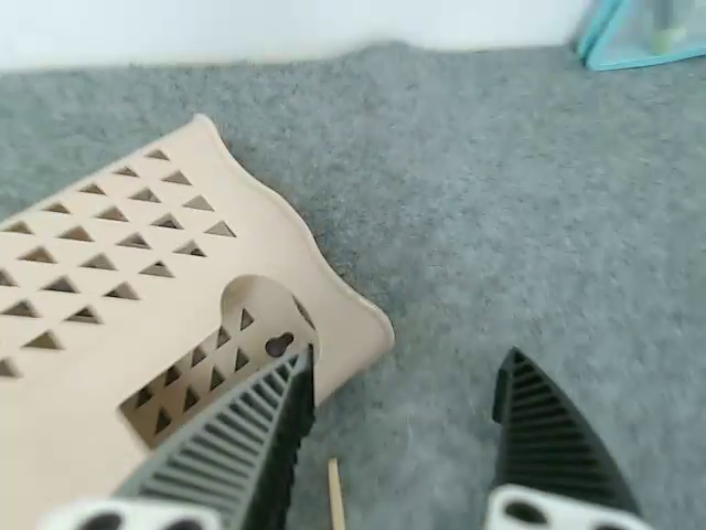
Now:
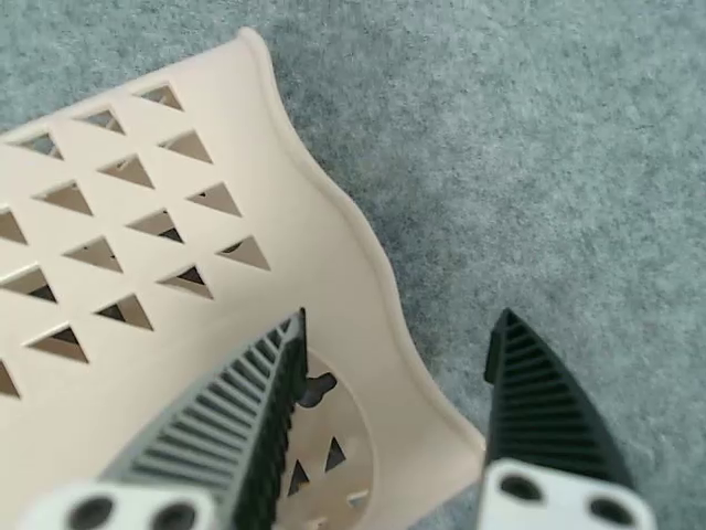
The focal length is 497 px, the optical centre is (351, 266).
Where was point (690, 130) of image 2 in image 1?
[589, 214]
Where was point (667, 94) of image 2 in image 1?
[573, 190]
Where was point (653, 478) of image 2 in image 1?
hidden
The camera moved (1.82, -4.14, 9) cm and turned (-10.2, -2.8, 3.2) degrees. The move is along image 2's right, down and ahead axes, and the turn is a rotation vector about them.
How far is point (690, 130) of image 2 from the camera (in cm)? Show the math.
Match in image 1: (589, 214)
Lens distortion: small
Without the rotation = (589, 214) rotated by (10.2, 2.8, -3.2) degrees = (624, 104)
Shift in x = 624 - 690 = -66 px
Pixels from centre = 624 - 351 = 273 px
Depth = (focal length * move right - pixels from centre * move ahead) / shift = (497 * 1.82 - 273 * 9) / (-66) = (904.54 - 2457) / (-66) = -1552.46 / (-66) = 23.5 cm
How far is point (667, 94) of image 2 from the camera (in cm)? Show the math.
Match in image 1: (573, 190)
Lens distortion: small
Without the rotation = (573, 190) rotated by (10.2, 2.8, -3.2) degrees = (607, 79)
Shift in x = 607 - 667 = -60 px
Pixels from centre = 607 - 351 = 256 px
Depth = (focal length * move right - pixels from centre * move ahead) / shift = (497 * 1.82 - 256 * 9) / (-60) = (904.54 - 2304) / (-60) = -1399.46 / (-60) = 23.3 cm
